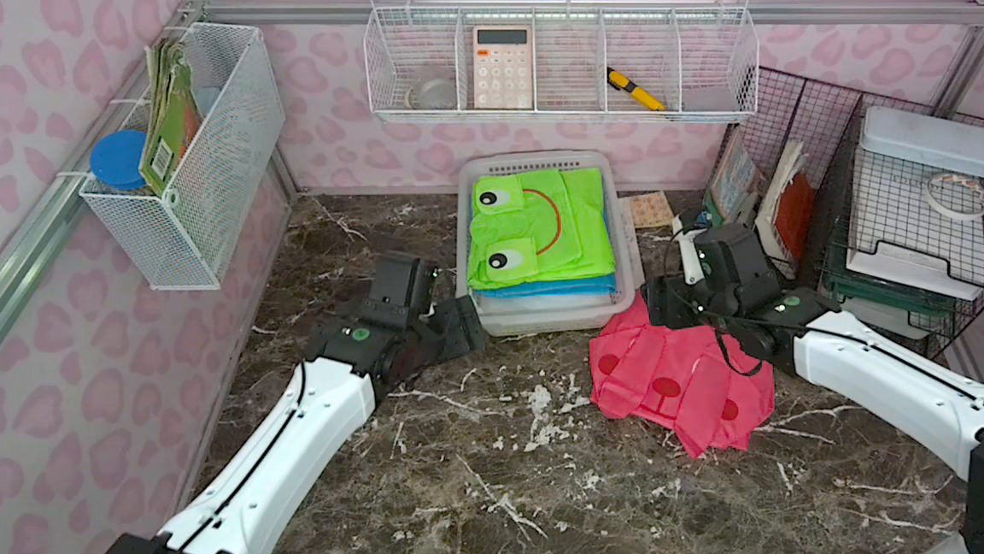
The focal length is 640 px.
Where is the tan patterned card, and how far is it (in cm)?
(648, 210), 119.1 cm
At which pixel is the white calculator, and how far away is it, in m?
(502, 73), 0.959 m
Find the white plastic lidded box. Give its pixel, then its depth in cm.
(910, 223), 89.8 cm
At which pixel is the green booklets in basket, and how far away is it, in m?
(176, 110), 0.743 m
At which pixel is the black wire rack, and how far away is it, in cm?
(908, 210), 91.4 cm
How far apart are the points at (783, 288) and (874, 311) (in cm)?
14.2
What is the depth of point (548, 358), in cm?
100.2
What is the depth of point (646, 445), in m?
0.911
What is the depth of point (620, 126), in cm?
117.5
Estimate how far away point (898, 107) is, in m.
1.017
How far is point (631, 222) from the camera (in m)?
1.165
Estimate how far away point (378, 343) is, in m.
0.583
